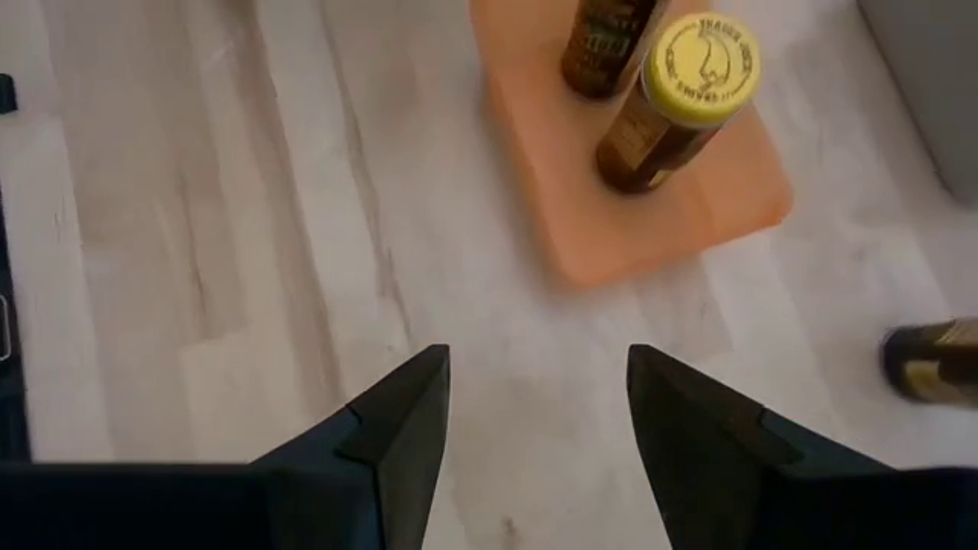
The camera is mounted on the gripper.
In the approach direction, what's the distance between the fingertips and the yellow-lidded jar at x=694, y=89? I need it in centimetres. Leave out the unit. 13.3
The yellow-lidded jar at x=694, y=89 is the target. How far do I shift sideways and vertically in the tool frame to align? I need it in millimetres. 76 right, then 57 up
